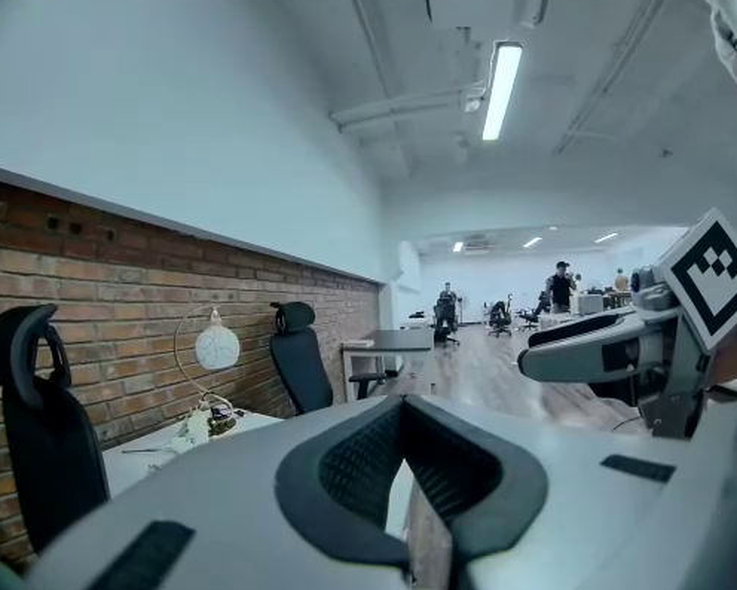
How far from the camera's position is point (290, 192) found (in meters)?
1.221

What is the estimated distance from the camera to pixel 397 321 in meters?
3.413

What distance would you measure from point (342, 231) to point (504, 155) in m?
2.960

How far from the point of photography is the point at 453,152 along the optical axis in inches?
110.39

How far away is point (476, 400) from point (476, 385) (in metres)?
0.405

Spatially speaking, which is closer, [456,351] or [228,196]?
[228,196]

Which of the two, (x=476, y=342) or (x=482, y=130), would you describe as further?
(x=476, y=342)

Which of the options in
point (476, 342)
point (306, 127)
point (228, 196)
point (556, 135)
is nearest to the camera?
point (228, 196)

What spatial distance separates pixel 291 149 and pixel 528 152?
11.547ft

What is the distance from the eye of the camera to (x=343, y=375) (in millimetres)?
2019

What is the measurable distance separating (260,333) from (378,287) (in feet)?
7.473

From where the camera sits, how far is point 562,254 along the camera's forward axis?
4.359 metres

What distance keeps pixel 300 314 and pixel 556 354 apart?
4.067 feet

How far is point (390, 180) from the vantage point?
332.1cm

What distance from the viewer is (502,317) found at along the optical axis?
484.5 cm

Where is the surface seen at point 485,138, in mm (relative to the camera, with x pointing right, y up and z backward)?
(1240, 1740, -1957)

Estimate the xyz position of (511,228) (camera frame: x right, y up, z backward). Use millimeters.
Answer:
(2075, 987, -2794)

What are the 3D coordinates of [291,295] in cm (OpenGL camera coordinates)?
(-49.0, -0.1, -142.5)

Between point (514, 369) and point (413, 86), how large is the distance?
383.4 cm

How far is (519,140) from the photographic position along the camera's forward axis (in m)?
2.392

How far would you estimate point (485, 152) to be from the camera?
2793mm

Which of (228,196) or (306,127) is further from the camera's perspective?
(306,127)

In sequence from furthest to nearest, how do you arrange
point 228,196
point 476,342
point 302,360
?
point 476,342, point 302,360, point 228,196
